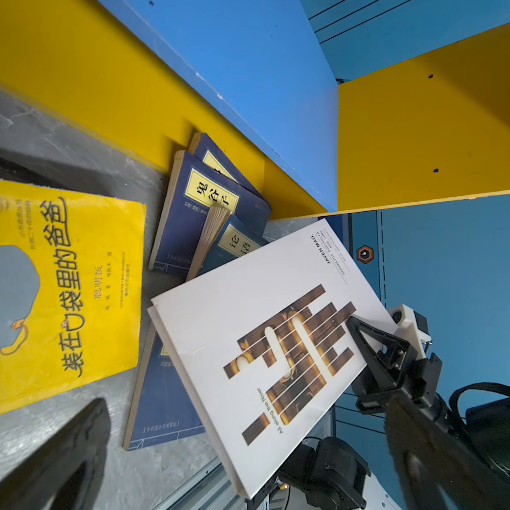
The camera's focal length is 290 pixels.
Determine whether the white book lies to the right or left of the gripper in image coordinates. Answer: Right.
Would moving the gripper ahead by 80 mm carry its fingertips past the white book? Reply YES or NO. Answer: NO.
